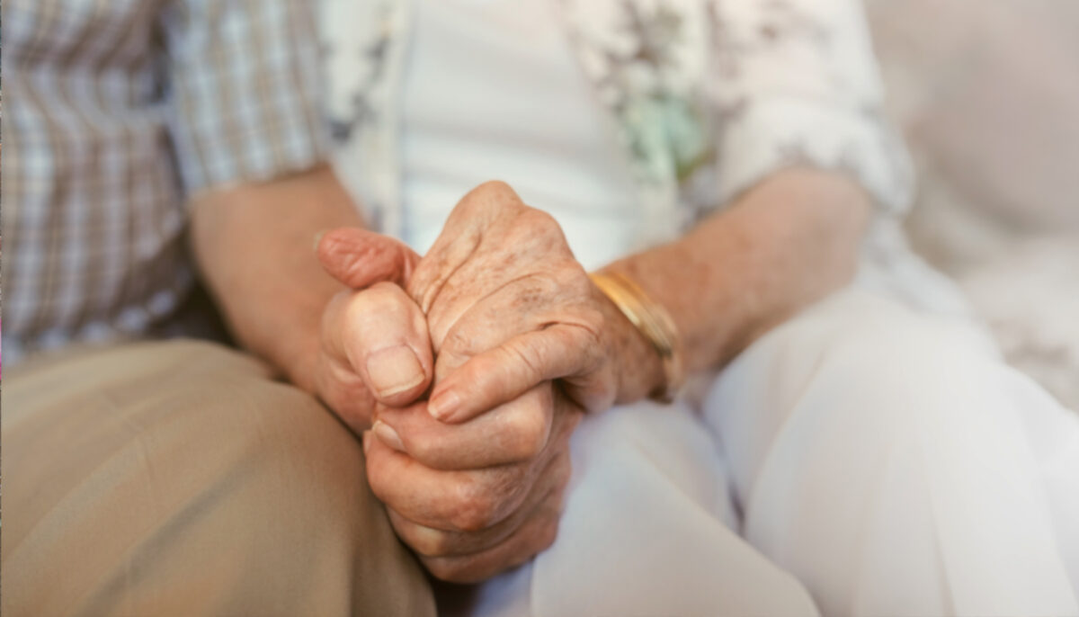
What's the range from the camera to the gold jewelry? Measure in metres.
0.437m

